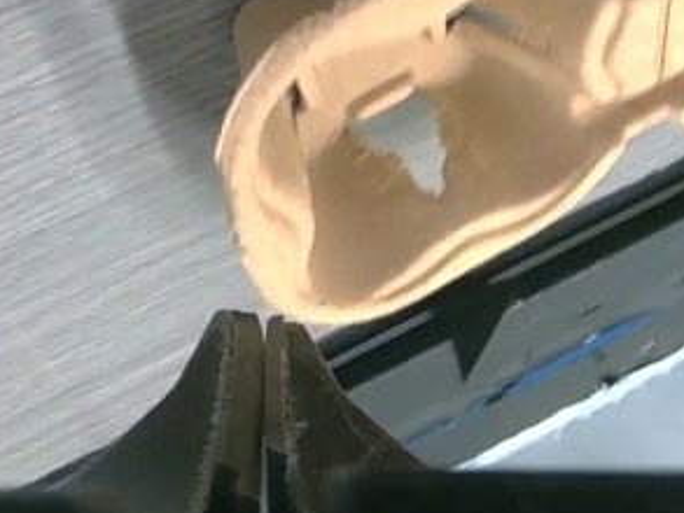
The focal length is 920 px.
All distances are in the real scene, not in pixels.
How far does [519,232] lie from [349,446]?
160 mm

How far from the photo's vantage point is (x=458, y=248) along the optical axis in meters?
0.239

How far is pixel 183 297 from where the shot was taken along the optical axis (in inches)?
10.47

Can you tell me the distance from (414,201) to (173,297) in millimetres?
75

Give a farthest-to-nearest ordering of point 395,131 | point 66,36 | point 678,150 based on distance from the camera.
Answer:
1. point 678,150
2. point 395,131
3. point 66,36

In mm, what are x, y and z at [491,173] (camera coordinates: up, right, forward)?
(22, 39, 243)

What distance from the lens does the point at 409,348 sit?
358 mm

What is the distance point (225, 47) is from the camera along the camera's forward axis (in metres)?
0.210

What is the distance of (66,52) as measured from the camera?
0.191m

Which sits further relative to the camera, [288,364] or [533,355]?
[533,355]

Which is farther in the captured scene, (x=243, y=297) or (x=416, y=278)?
(x=243, y=297)

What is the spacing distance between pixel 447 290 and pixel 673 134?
100mm

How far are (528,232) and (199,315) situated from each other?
0.100 meters

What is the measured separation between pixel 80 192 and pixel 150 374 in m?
0.084

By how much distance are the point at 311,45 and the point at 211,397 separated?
79 mm

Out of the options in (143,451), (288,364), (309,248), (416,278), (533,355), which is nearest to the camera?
(143,451)

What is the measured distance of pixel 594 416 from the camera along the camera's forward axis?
0.481 m

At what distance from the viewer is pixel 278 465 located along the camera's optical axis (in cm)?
8.5

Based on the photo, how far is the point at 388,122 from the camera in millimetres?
255

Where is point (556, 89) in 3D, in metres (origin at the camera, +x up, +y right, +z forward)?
(0.039, 0.050, 0.216)

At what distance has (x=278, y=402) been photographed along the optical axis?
103mm

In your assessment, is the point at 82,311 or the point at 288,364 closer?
the point at 288,364

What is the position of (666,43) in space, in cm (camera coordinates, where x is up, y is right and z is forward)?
(4.9, 7.3, 21.1)
